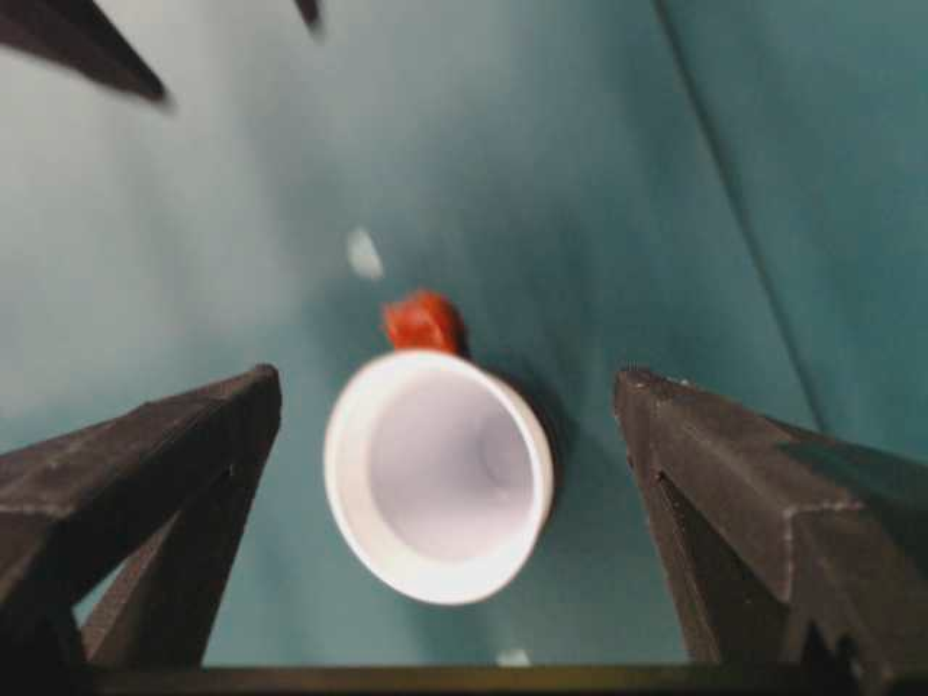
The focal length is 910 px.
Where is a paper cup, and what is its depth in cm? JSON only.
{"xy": [438, 476], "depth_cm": 35.6}
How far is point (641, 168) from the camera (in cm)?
37.8
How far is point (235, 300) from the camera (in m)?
0.405
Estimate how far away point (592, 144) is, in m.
0.380
